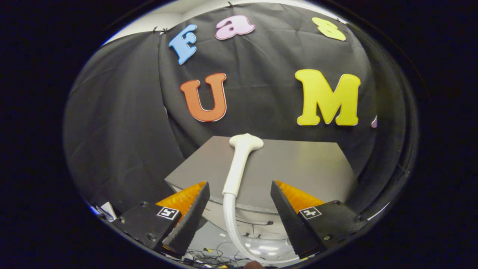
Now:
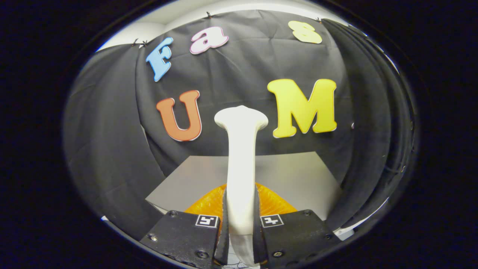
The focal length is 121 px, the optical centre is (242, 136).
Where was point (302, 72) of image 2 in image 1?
[328, 65]
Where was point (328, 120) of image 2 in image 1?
[351, 114]
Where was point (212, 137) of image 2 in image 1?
[237, 119]
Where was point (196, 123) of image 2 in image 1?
[221, 104]
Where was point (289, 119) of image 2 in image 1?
[314, 108]
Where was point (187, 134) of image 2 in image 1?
[211, 115]
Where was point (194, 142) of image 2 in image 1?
[218, 123]
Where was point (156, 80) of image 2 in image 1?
[180, 63]
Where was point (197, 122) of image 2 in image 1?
[222, 103]
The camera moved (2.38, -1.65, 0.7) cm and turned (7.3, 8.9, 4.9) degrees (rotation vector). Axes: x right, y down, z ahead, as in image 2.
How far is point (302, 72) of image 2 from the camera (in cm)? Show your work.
Same point in image 1: (328, 65)
Lens distortion: too large to triangulate
Depth ≈ 43.2 cm
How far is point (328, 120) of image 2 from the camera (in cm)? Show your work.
Same point in image 1: (351, 114)
Lens distortion: too large to triangulate
Depth ≈ 47.4 cm
